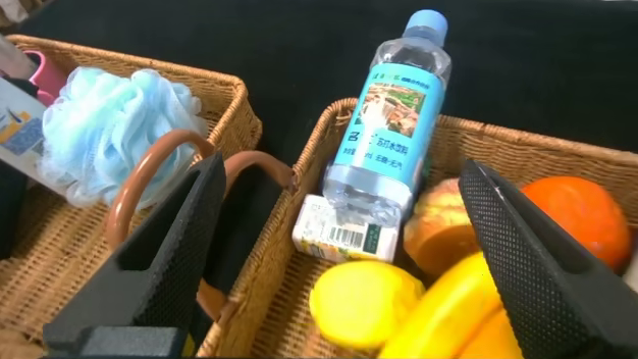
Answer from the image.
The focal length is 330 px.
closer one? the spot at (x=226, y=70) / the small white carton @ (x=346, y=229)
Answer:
the small white carton @ (x=346, y=229)
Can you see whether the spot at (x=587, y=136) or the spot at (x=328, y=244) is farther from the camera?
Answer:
the spot at (x=587, y=136)
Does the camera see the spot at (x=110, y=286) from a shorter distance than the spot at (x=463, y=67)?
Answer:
yes
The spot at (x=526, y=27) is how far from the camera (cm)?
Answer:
roughly 41.6 cm
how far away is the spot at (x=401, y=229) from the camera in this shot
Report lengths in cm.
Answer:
roughly 25.7 cm
